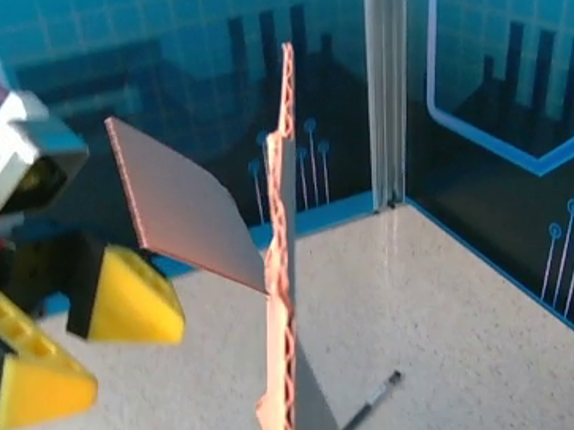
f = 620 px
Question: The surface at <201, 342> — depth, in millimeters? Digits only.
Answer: 715

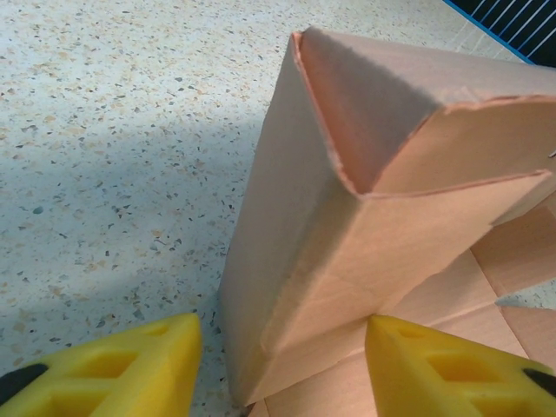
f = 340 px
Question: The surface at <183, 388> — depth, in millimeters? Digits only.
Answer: 81

